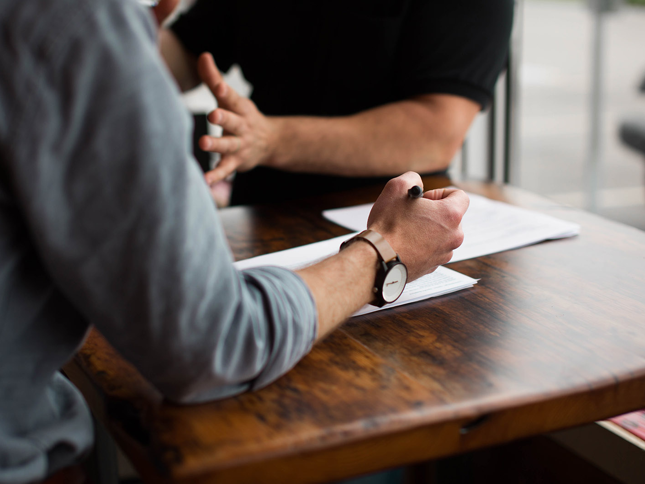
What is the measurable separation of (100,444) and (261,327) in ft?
1.82

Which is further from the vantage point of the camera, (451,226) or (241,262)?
(241,262)

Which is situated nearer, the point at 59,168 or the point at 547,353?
the point at 59,168

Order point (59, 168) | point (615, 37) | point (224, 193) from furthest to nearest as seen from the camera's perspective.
point (224, 193), point (615, 37), point (59, 168)

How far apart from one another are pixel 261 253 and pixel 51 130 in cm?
60

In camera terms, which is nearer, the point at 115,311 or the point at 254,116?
the point at 115,311

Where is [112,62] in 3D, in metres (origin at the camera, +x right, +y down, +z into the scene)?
(-0.17, -0.14, 0.49)

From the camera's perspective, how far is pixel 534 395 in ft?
2.15

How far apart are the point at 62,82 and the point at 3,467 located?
1.17ft

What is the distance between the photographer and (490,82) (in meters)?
1.46

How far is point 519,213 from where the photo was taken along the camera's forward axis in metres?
1.23

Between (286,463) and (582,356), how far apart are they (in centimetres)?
37

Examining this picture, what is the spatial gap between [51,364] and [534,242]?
806 mm

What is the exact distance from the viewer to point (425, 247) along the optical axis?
2.69ft

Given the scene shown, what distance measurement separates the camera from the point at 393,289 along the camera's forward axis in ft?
2.61

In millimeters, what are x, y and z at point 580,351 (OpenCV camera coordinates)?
(297, 126, 737)

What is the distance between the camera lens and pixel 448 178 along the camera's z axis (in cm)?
150

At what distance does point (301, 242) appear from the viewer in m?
1.12

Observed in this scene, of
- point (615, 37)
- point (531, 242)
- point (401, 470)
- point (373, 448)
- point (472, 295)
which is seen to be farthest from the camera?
point (615, 37)

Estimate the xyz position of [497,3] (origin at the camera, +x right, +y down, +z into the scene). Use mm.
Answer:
(390, -532, 1419)

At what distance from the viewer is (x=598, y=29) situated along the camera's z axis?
2.07m

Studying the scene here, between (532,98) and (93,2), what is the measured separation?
17.8ft

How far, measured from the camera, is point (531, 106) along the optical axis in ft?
16.0
